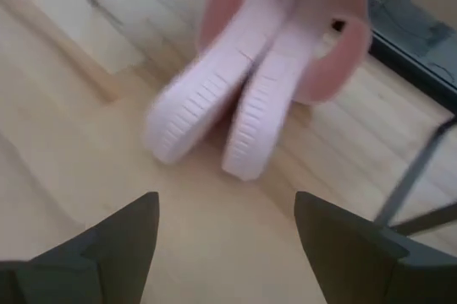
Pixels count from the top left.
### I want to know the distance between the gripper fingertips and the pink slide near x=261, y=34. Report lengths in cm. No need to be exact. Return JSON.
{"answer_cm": 11}

